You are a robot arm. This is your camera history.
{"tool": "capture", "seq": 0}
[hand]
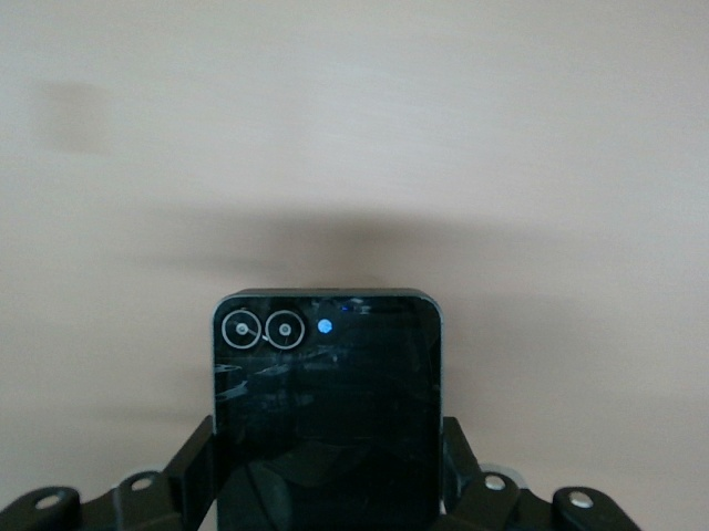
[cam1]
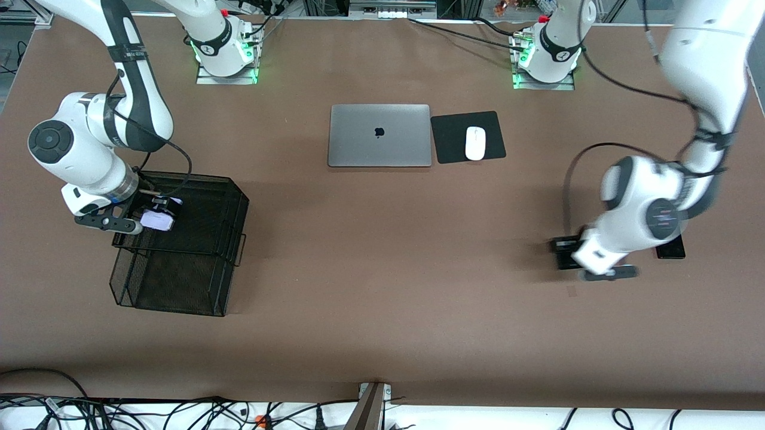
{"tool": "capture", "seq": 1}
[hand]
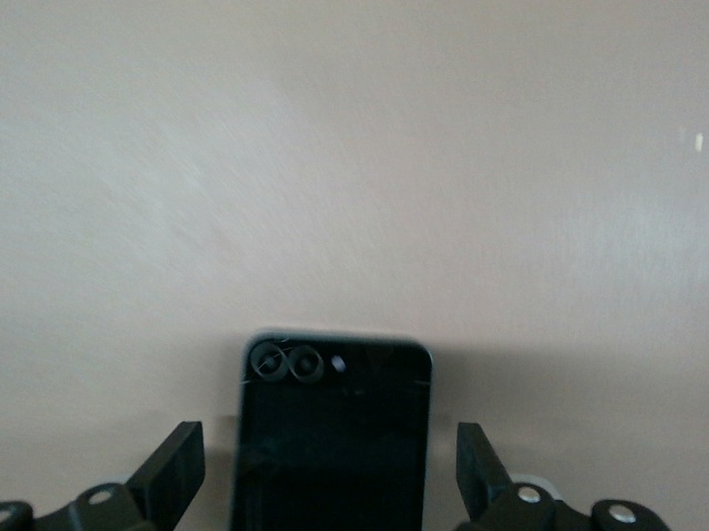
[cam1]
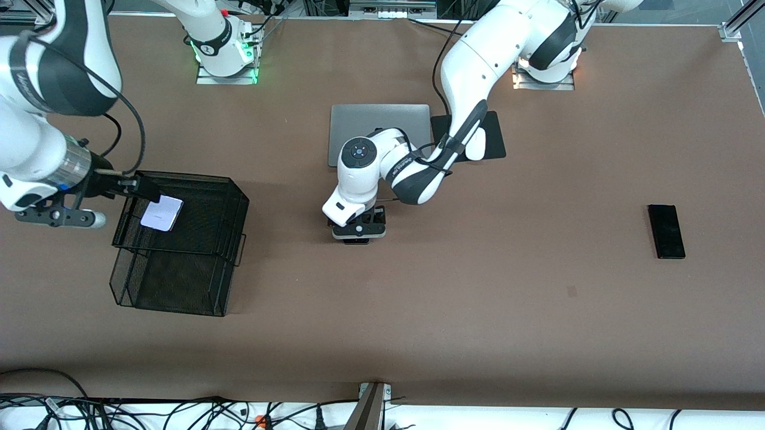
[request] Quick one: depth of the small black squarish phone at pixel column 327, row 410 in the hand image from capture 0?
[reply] 13.2 cm
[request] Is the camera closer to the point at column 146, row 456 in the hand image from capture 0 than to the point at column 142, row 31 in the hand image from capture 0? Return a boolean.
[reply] false
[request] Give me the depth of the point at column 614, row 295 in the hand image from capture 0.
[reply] 21.0 cm
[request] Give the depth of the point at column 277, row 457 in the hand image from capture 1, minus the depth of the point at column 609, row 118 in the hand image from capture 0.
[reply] -3.6 cm
